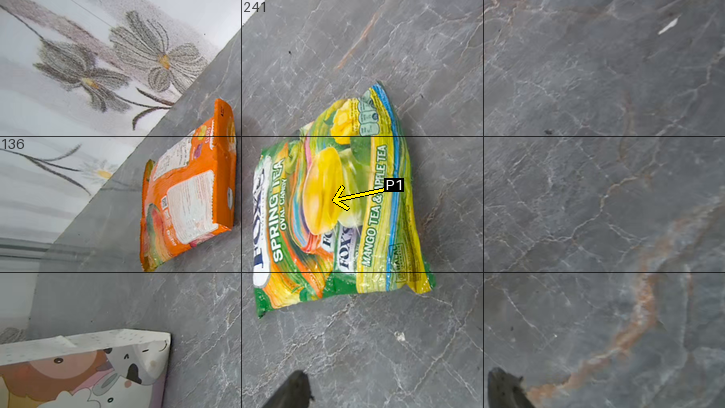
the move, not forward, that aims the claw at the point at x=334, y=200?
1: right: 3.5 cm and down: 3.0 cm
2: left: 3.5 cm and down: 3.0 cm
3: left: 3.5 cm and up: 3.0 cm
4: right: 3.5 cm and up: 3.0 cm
3
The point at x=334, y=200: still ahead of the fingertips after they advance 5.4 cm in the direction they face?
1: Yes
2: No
1
